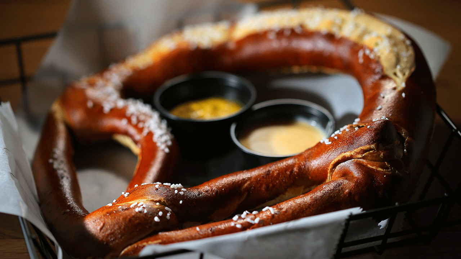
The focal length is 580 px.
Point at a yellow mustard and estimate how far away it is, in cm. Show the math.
Location: (206, 108)
Endpoints: (170, 112), (241, 105)
Size in the image = √((241 − 170)² + (112 − 105)²) = 71 px
Actual size ≈ 4.9 cm
Depth = focal length × actual size / size in the image = 580 × 4.9 / 71 = 40.0 cm
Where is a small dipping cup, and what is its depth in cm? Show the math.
Location: (279, 117)
Endpoints: (232, 140), (324, 108)
Size in the image = √((324 − 232)² + (140 − 108)²) = 97 px
Actual size ≈ 6.3 cm
Depth = focal length × actual size / size in the image = 580 × 6.3 / 97 = 37.7 cm
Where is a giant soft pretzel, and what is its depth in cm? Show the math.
Location: (276, 185)
Endpoints: (38, 182), (434, 85)
Size in the image = √((434 − 38)² + (182 − 85)²) = 408 px
Actual size ≈ 23.0 cm
Depth = focal length × actual size / size in the image = 580 × 23.0 / 408 = 32.7 cm
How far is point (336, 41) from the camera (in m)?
0.398
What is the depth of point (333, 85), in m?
0.409
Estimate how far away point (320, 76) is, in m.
0.420
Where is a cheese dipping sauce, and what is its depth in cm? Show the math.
Location: (282, 137)
Endpoints: (240, 141), (324, 134)
Size in the image = √((324 − 240)² + (141 − 134)²) = 84 px
Actual size ≈ 5.3 cm
Depth = focal length × actual size / size in the image = 580 × 5.3 / 84 = 36.6 cm
